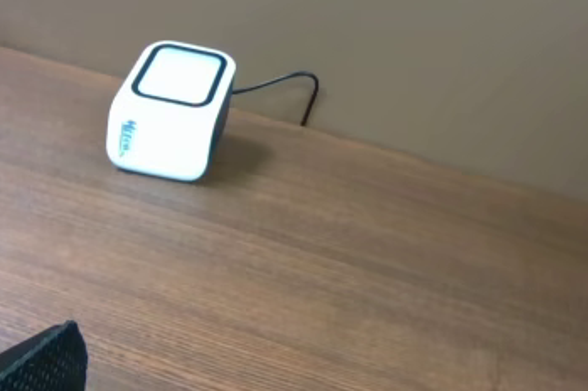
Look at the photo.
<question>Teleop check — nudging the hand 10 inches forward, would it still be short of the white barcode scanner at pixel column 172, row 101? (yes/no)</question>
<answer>Yes.</answer>
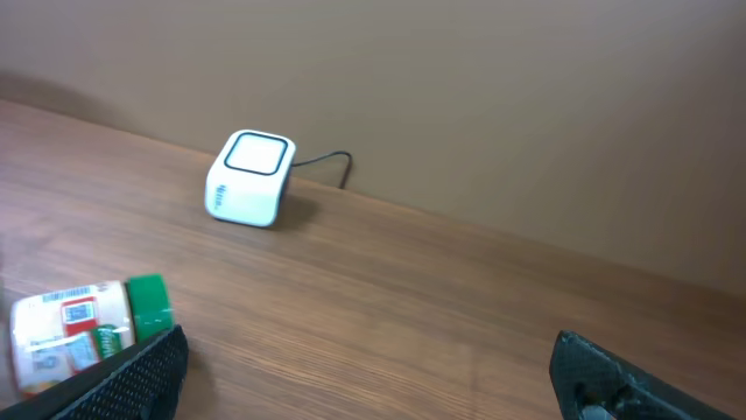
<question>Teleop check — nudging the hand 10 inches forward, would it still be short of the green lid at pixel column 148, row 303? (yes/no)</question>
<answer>No.</answer>
